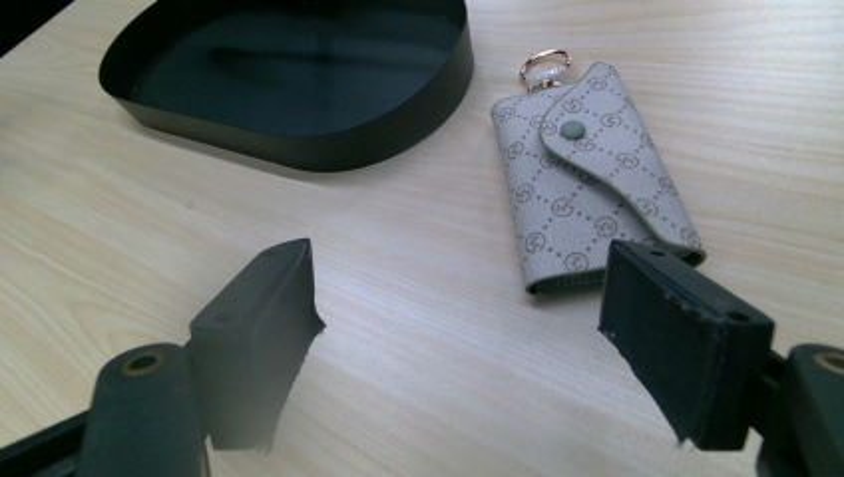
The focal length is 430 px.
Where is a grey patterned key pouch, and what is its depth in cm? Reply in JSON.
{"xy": [594, 193], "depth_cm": 17.3}
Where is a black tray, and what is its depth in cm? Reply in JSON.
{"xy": [311, 84], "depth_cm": 29.1}
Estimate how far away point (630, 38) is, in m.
0.24
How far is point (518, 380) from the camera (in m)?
0.16
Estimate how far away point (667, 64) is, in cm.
22.9
